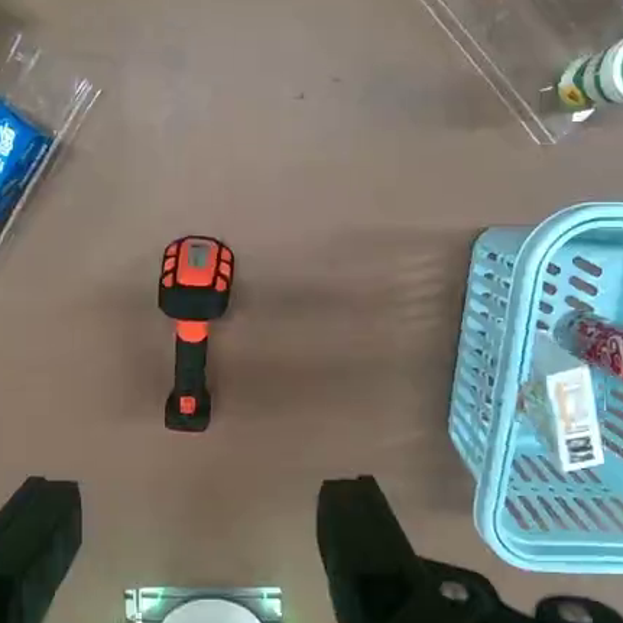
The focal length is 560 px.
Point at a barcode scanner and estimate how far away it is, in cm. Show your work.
Pixel: (197, 273)
Opposite edges: (175, 430), (202, 237)
Span in the image = √((202 − 175)² + (430 − 237)²) = 195 px
True span ≈ 20.0 cm
Distance = focal length × true span ÷ span in the image = 560 × 20.0 ÷ 195 = 57.4 cm
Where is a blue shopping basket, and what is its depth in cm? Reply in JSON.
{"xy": [615, 259], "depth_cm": 60.0}
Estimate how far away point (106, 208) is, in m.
0.588
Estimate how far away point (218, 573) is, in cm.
69.8
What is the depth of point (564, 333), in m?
0.605
